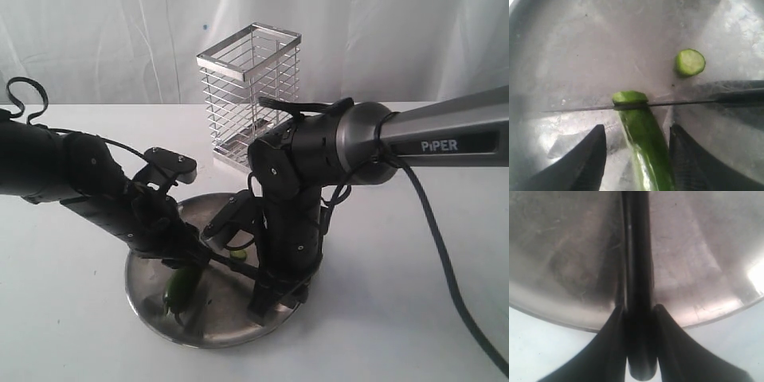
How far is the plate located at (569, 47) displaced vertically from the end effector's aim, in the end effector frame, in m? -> Move 0.047 m up.
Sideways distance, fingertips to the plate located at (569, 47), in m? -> About 0.052 m to the left.
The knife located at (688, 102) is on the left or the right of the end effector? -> Right, no doubt.
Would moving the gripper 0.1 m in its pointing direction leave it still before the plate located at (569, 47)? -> no
